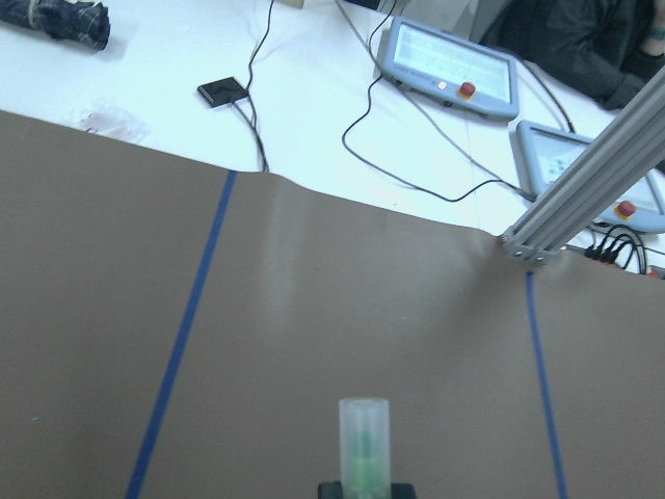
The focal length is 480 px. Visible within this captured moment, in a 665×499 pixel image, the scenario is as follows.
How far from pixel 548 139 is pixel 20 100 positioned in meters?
0.882

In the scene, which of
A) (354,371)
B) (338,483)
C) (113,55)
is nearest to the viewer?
(338,483)

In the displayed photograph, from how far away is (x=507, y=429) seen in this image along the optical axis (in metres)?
0.480

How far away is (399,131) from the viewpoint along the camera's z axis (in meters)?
0.854

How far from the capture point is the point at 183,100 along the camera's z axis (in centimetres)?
76.0

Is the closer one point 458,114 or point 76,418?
point 76,418

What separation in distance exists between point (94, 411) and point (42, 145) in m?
0.301

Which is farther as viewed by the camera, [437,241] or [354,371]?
[437,241]

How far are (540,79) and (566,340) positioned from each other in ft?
2.407

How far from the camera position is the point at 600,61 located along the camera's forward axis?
1.077 metres

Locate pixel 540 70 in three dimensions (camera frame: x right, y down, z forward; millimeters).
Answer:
(476, -415, 1102)

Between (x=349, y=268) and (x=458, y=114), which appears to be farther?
(x=458, y=114)

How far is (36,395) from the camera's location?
390 millimetres

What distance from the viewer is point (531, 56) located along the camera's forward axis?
1.127 meters

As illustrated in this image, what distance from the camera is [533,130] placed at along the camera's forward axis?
925 mm

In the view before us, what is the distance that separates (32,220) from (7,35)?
0.459m

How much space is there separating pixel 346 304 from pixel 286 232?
107 millimetres

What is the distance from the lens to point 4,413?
377 mm

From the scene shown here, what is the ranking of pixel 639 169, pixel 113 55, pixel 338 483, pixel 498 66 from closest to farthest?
1. pixel 338 483
2. pixel 639 169
3. pixel 113 55
4. pixel 498 66

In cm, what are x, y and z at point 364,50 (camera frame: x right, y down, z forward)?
(6.3, -40.0, 95.9)

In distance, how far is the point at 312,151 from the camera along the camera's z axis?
2.532 ft

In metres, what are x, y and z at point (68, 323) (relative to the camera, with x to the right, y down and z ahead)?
(-0.235, 0.064, 0.427)

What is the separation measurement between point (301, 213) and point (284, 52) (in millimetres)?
466
